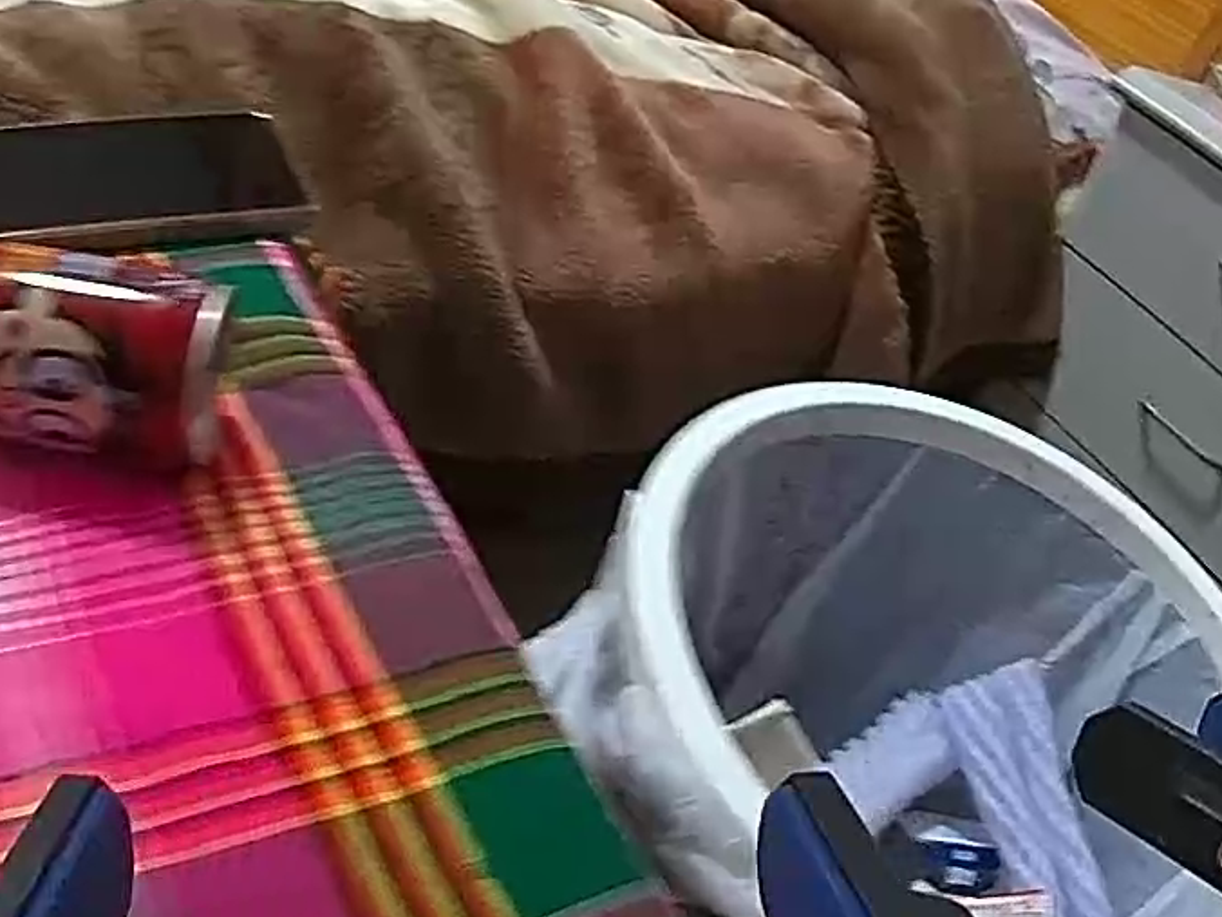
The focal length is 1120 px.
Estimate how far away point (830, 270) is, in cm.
74.2
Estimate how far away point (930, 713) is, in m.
0.374
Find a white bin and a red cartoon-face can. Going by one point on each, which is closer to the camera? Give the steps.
White bin: pixel (832, 547), depth ≈ 40.4 cm
Red cartoon-face can: pixel (29, 344), depth ≈ 24.9 cm
Comparison: 24.9 < 40.4
Closer: red cartoon-face can
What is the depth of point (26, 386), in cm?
25.2
